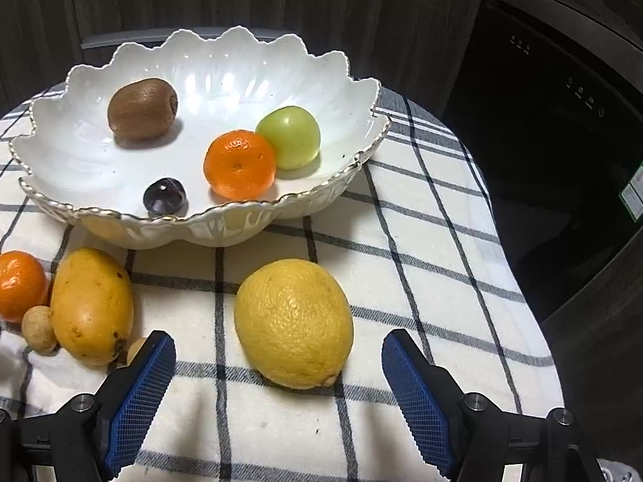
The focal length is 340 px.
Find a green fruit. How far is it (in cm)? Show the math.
Location: (290, 137)
Endpoints: (276, 109), (308, 165)
Span in the image = sqrt((308 - 276)**2 + (165 - 109)**2) = 64 px
Actual span ~ 4.6 cm
Distance from the camera = focal length * actual span / span in the image = 340 * 4.6 / 64 = 24.4 cm
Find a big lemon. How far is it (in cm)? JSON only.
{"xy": [294, 330], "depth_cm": 13.1}
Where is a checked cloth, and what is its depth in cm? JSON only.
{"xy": [409, 262], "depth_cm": 21.7}
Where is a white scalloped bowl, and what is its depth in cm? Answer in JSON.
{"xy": [67, 153], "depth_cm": 22.9}
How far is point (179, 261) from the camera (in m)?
0.207
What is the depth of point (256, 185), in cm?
21.0
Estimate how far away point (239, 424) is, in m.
0.147
